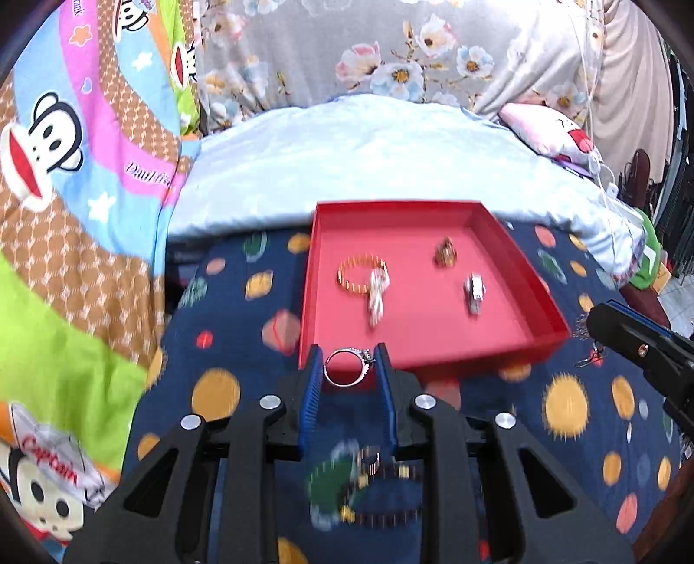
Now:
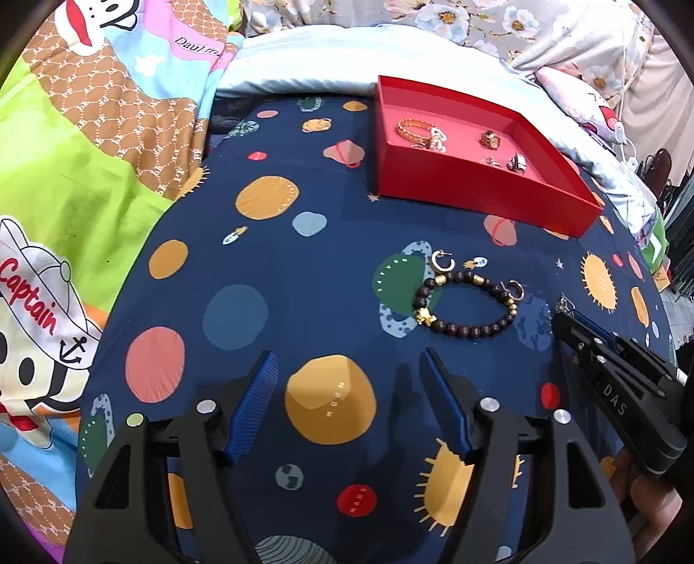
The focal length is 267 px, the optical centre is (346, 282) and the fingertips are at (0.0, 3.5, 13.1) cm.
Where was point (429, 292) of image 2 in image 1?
[351, 492]
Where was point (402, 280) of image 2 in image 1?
[330, 482]
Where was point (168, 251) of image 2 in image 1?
[147, 440]
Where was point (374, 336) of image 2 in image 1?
[307, 528]
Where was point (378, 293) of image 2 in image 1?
[309, 494]
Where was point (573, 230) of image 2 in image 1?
[536, 357]
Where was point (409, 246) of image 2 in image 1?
[337, 448]
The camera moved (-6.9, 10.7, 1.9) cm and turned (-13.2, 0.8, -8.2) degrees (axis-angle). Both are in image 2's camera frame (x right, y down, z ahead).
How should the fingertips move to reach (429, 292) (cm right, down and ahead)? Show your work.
Match in image 1: (351, 492)
Lens distortion: too large to triangulate
Depth by eye ≈ 16.2 cm
Right of the camera ≈ 5.2 cm
Down from the camera ≈ 0.6 cm
Offset = (right, down, depth) - fingertips = (5.2, 0.6, 16.2) - (0.0, 3.5, 13.1) = (5.2, -2.9, 3.1) cm
Would closing now pinch that exact spot? no
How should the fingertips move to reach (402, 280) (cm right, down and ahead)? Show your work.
Match in image 1: (330, 482)
Lens distortion: too large to triangulate
Depth by eye ≈ 16.8 cm
Right of the camera = (x - centre x) × depth / focal length = (402 - 346) × 16.8 / 267 = 3.5 cm
Down from the camera = (y - centre y) × depth / focal length = (280 - 282) × 16.8 / 267 = -0.1 cm
Offset = (right, down, depth) - fingertips = (3.5, -0.1, 16.8) - (0.0, 3.5, 13.1) = (3.5, -3.6, 3.7) cm
Would closing now pinch that exact spot? no
